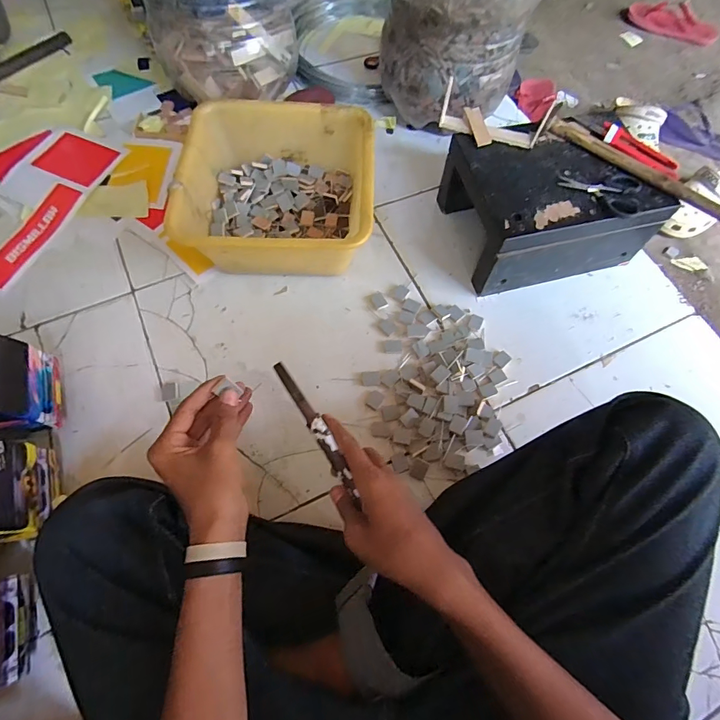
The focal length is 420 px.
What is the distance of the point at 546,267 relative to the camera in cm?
61.0

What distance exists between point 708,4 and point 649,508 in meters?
1.763

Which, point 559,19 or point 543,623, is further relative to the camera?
point 559,19

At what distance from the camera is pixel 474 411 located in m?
0.565

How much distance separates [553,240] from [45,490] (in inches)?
27.47

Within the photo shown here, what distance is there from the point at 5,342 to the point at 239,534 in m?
0.371

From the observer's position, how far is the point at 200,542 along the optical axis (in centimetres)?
36.3

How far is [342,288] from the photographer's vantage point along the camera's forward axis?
0.653 m

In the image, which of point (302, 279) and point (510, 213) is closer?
point (510, 213)

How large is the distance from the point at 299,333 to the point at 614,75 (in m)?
1.201

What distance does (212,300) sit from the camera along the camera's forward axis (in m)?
0.647

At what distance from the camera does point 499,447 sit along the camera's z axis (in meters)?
0.556

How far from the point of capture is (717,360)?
24.08 inches

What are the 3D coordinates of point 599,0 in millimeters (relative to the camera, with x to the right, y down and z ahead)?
(749, -1121, 1264)

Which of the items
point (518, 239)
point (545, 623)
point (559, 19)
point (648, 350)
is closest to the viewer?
point (545, 623)

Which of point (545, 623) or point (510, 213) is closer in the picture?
point (545, 623)

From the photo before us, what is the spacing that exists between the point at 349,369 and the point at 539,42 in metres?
1.132

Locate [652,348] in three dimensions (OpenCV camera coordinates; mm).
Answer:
(448, -17, 616)

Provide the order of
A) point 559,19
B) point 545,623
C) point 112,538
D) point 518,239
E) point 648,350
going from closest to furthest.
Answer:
point 545,623 < point 112,538 < point 518,239 < point 648,350 < point 559,19

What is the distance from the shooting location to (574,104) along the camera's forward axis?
102.3cm

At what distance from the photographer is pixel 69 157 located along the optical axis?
0.736 metres

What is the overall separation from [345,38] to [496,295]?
2.267 ft

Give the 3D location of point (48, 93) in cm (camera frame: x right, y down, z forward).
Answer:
(-57.7, -49.6, 81.8)
